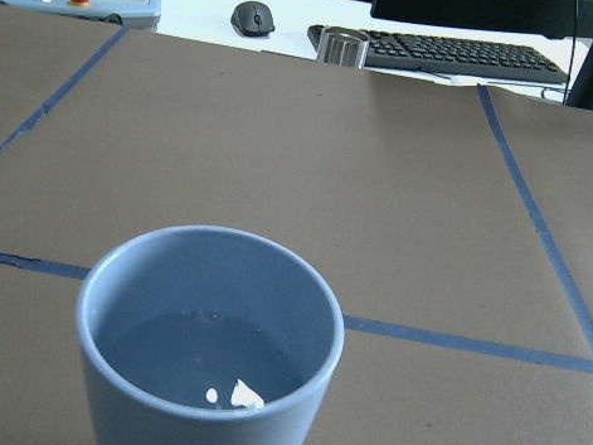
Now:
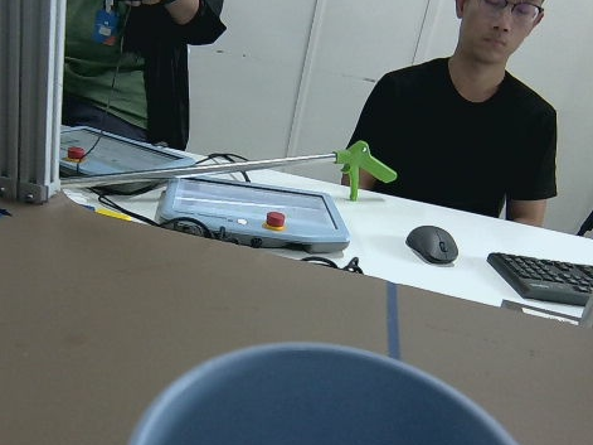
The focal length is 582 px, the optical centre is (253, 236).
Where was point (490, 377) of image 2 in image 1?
[163, 88]
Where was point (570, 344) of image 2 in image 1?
[271, 70]
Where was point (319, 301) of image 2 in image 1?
[37, 41]
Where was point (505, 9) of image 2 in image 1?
out of view
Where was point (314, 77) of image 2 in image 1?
out of view
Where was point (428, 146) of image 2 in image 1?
out of view
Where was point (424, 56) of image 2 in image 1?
out of view
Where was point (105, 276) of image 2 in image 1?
out of view
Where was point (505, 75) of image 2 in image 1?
out of view
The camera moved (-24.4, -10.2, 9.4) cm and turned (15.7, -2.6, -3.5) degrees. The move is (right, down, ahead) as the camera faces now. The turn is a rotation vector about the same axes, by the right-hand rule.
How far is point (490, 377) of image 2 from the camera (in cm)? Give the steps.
Same point in image 1: (163, 88)
Lens distortion: small
Corrected for the turn = (163, 88) rotated by (-15.7, 2.6, 3.5) degrees = (196, 247)
Parallax in x = 196 - 490 = -294 px
Pixels from centre = 196 - 253 = -57 px
Depth = (focal length * move right - pixels from centre * move ahead) / parallax = (582 * (-24.4) - (-57) * 9.4) / (-294) = (-14200.8 - (-535.8)) / (-294) = -13665 / (-294) = 46.5 cm
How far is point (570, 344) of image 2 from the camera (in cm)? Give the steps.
Same point in image 1: (271, 70)
Lens distortion: small
Corrected for the turn = (271, 70) rotated by (-15.7, 2.6, 3.5) degrees = (301, 236)
Parallax in x = 301 - 570 = -269 px
Pixels from centre = 301 - 253 = 48 px
Depth = (focal length * move right - pixels from centre * move ahead) / parallax = (582 * (-24.4) - 48 * 9.4) / (-269) = (-14200.8 - 451.2) / (-269) = -14652 / (-269) = 54.5 cm
